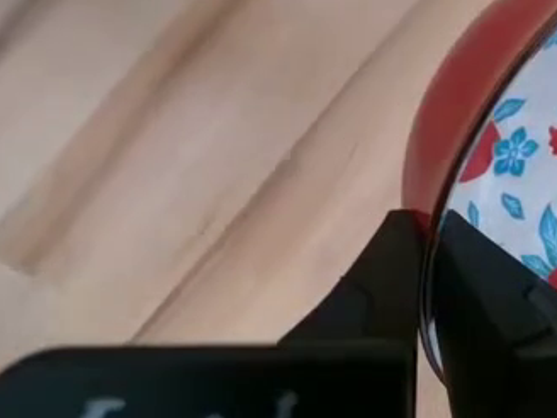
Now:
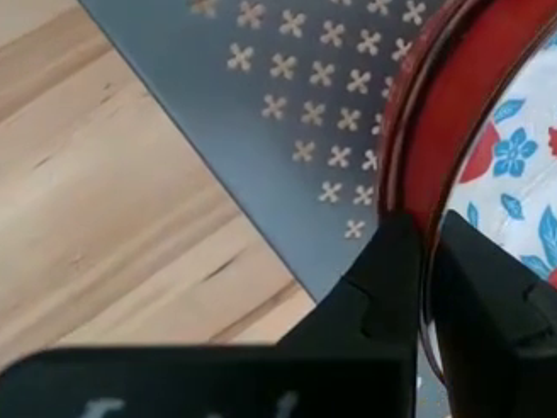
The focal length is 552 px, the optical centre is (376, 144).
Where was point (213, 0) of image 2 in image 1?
out of view
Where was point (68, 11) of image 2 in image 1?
out of view
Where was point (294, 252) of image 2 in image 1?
out of view
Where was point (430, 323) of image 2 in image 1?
on the gripper
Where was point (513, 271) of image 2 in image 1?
on the gripper
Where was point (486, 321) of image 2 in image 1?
on the gripper
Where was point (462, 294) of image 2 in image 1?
on the gripper
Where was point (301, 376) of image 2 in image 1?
on the gripper
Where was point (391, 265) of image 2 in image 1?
on the gripper
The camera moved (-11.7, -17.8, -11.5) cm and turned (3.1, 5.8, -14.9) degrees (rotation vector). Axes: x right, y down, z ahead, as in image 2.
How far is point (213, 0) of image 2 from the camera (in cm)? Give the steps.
Match in image 1: out of view, so can't triangulate
Depth ≈ 13.3 cm
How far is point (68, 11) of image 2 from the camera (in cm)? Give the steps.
Match in image 1: out of view, so can't triangulate
Depth ≈ 25.3 cm
